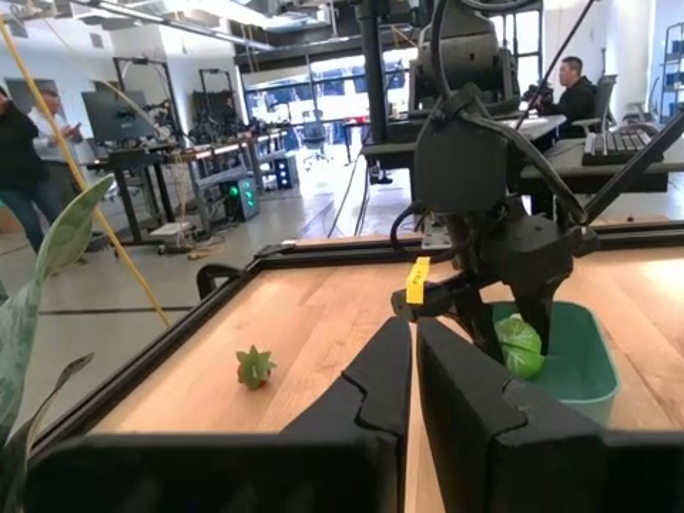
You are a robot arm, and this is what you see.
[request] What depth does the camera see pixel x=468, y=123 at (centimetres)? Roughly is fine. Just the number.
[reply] 28
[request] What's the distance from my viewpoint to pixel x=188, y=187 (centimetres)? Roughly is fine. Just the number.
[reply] 482
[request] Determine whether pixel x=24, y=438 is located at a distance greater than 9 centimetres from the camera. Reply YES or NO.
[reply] YES
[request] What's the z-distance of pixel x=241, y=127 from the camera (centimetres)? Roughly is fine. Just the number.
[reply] 503
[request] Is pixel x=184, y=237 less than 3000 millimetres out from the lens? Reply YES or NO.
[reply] NO
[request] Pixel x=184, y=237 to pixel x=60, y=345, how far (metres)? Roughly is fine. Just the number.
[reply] 1.71
